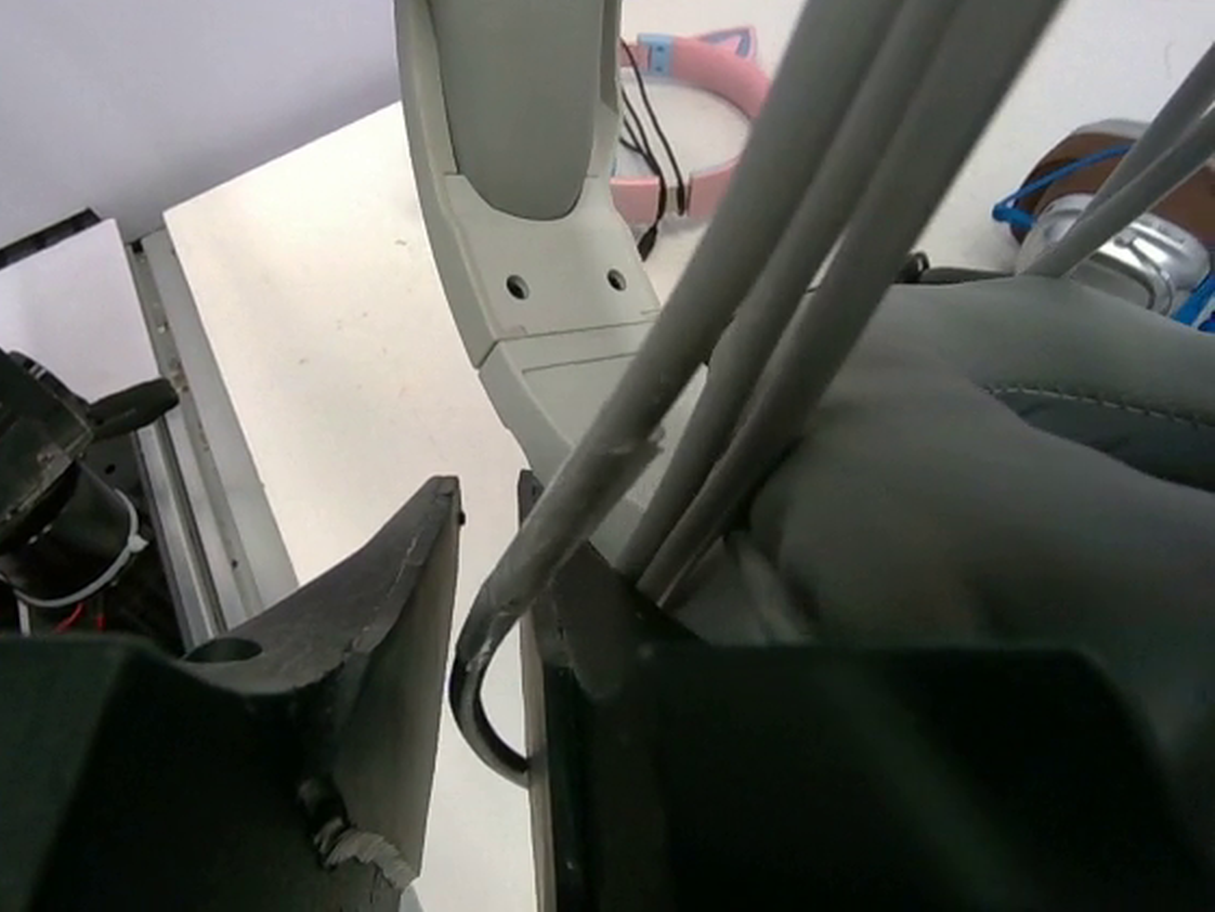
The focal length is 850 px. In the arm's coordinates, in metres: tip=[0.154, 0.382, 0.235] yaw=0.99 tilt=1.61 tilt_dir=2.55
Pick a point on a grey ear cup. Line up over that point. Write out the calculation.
Grey ear cup: at (999, 458)
Where the gripper would land: (621, 832)
Offset right in the image: about 0.064 m
Offset up in the image: about -0.035 m (measured parallel to the ground, though from here the point appears above the landing spot)
Image right, in the arm's axes = (cos(yaw), sin(yaw)) = (cos(0.99), sin(0.99)) = (0.549, 0.836)
Image up, in the arm's axes = (-sin(yaw), cos(yaw)) = (-0.836, 0.549)
Move = offset right * image right + offset up * image up = 0.064 * (0.549, 0.836) + (-0.035) * (-0.836, 0.549) = (0.064, 0.034) m
Goal = tip + move = (0.154, 0.382) + (0.064, 0.034) = (0.218, 0.416) m
Length of the move = sqrt(0.064^2 + 0.034^2) = 0.072 m
Lined up before moving (within 0.02 m)? 0.072 >= 0.02, so no
